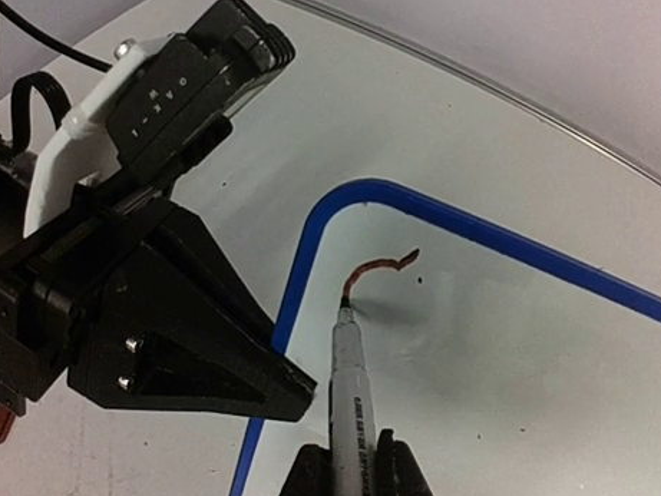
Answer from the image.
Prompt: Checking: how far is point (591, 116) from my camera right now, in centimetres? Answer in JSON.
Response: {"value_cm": 45.9}

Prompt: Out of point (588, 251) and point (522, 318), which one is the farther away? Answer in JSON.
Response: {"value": "point (588, 251)"}

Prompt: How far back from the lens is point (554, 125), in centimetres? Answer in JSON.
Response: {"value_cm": 46.0}

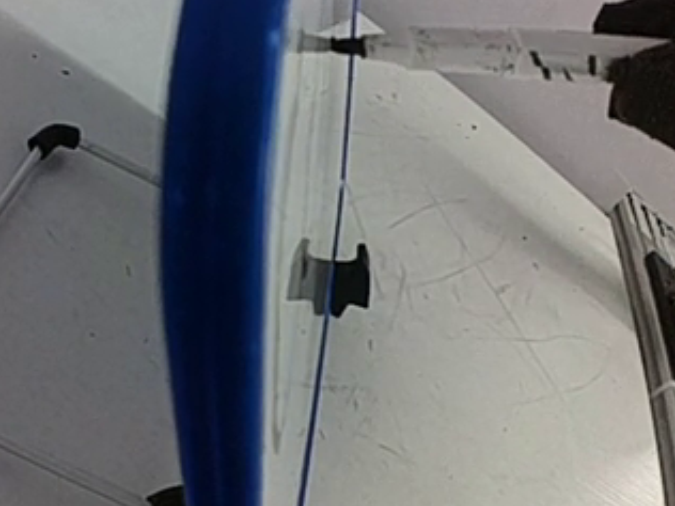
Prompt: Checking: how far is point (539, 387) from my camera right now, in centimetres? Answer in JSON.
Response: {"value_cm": 44.2}

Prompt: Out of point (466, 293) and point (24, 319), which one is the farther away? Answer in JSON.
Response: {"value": "point (466, 293)"}

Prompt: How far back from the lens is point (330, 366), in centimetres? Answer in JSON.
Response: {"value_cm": 33.8}

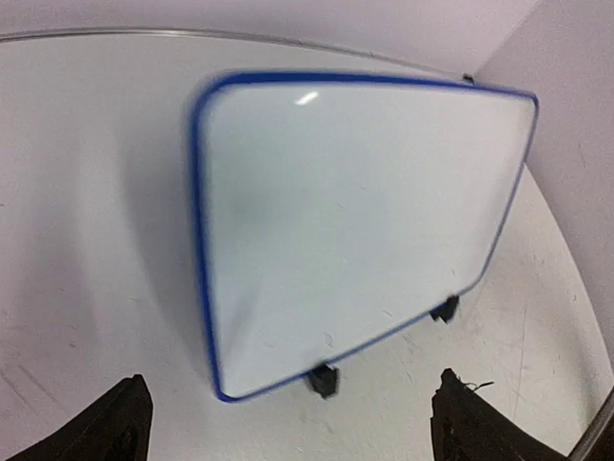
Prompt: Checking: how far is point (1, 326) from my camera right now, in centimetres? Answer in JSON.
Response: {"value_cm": 19.4}

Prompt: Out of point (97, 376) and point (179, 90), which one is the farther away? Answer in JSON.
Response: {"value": "point (179, 90)"}

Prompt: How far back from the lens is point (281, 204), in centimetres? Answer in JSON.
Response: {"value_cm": 15.6}

